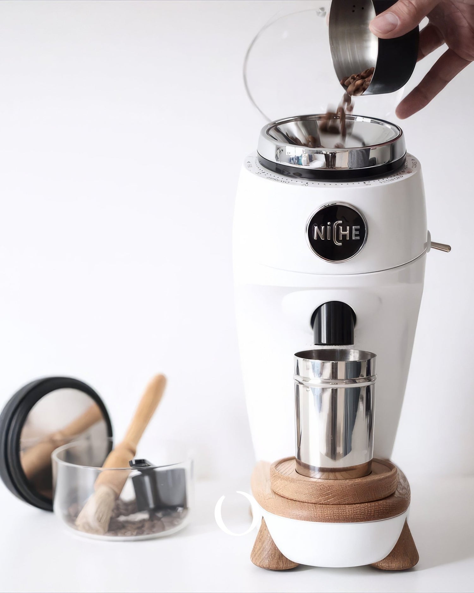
how far apart the point at column 319, row 140 and the stainless steel dosing cup at column 335, row 412
Report lengths in cm. 20.7
how far apart the wooden handled brush at column 118, row 460 and the niche zero grinder at column 343, row 307
Report lengths in cm. 23.6
how far apart the glass bowl at column 136, row 497 and the wooden grinder stand at column 331, row 507
Report lengths in cm. 17.5
how far apart the point at column 248, row 128 and the wooden base ring at column 333, row 487
Report lengths in cm. 36.3
